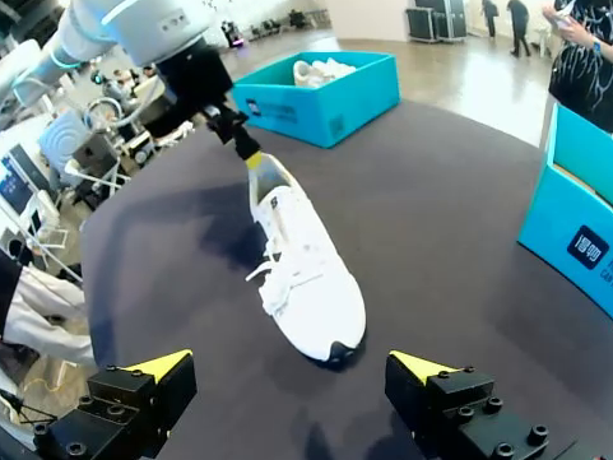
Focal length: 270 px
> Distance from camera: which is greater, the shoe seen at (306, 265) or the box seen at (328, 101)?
The box is the more distant one.
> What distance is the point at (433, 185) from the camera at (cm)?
Close to 42.4 centimetres.
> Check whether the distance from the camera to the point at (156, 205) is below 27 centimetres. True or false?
false
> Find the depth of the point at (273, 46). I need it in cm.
I'd say 534.2 centimetres.
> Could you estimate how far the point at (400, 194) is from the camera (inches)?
Around 16.8 inches.
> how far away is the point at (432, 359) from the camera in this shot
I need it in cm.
Maybe 25.2 centimetres.
